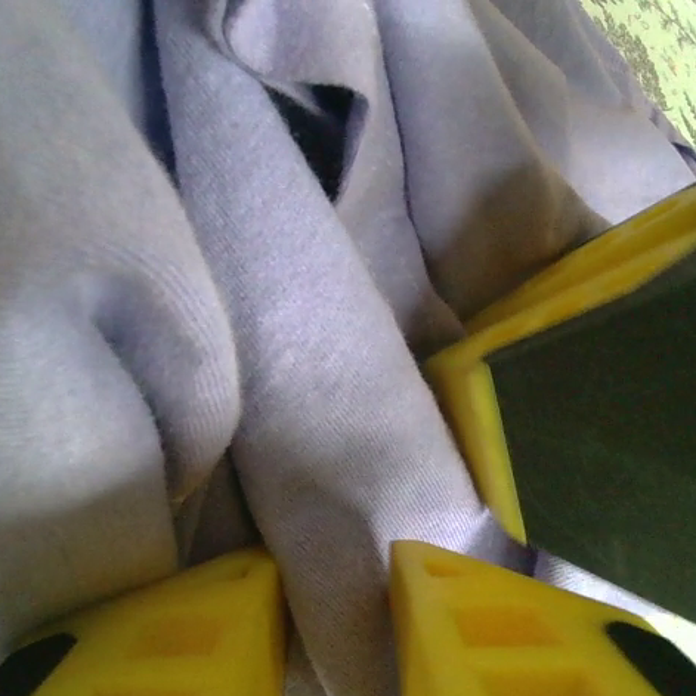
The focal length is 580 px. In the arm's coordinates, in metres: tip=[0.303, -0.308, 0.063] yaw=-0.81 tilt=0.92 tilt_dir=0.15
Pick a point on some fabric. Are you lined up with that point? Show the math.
Fabric: pixel (170, 240)
Spot straight below the gripper: (339, 566)
Error right in the picture ≈ -0.037 m
Error up in the picture ≈ 0.042 m
Picture right, in the arm's axes = (cos(yaw), sin(yaw)) = (cos(-0.81), sin(-0.81)) = (0.689, -0.724)
Picture up, in the arm's axes = (-sin(yaw), cos(yaw)) = (0.724, 0.689)
Move = error right × picture right + error up × picture up = -0.037 × (0.689, -0.724) + 0.042 × (0.724, 0.689) = (0.005, 0.056) m
New position = tip + move = (0.303, -0.308) + (0.005, 0.056) = (0.308, -0.252) m
Length of the move = √(0.005² + 0.056²) = 0.056 m
Lined up (within 0.02 m)? 0.056 ≥ 0.02, so no
